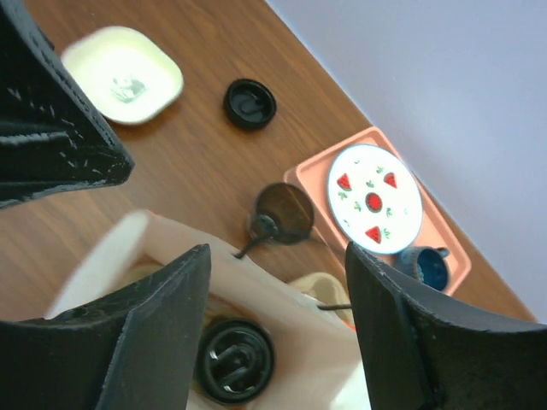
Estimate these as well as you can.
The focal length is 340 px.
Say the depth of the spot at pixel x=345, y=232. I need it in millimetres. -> 563
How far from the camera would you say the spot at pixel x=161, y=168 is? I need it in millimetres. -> 506
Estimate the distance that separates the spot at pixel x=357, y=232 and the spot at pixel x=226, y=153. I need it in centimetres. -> 25.8
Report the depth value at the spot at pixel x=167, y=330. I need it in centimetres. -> 9.3
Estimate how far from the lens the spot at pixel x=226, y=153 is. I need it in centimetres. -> 55.5
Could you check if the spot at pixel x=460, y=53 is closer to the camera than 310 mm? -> No
